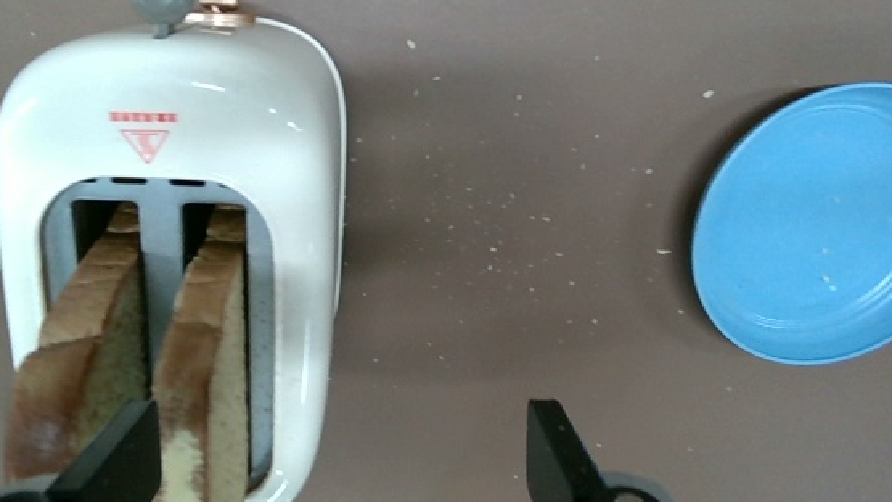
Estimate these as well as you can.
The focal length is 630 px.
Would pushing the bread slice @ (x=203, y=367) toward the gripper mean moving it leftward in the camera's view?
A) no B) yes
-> A)
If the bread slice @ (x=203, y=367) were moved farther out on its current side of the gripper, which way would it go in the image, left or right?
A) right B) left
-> B)
